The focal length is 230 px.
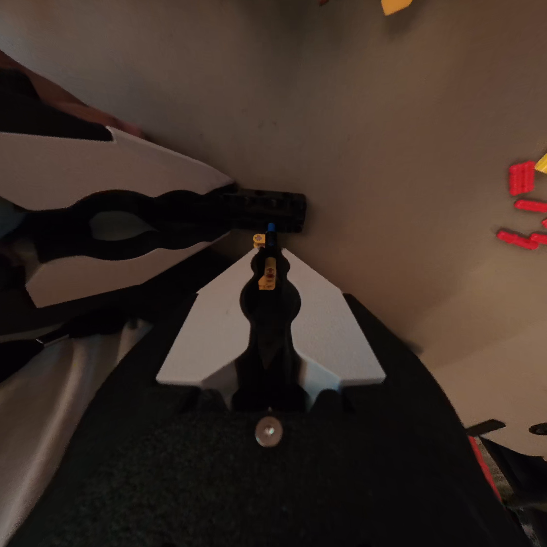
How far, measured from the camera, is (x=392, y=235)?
0.485ft

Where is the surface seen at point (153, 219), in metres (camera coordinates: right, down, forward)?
(-0.078, -0.035, 0.149)

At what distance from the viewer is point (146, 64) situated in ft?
0.367

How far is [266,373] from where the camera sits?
21.7cm

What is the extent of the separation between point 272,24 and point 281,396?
0.217m

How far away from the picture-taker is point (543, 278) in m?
0.150

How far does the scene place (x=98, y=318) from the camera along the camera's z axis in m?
0.185

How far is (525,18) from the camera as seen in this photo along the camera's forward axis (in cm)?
8.7

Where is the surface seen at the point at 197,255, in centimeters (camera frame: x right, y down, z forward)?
(-5.6, -1.3, 16.8)

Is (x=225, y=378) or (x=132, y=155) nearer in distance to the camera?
(x=225, y=378)

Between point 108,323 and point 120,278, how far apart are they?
0.333 feet

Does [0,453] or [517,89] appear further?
[0,453]

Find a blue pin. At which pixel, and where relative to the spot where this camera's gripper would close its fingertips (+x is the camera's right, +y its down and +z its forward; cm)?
(271, 228), offset (-0.1, -1.3, -1.1)

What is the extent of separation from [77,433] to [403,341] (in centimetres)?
22.5

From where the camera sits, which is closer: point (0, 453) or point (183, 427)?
point (183, 427)

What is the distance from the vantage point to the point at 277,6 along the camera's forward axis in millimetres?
94

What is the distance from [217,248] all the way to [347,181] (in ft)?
0.330

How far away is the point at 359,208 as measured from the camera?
140mm
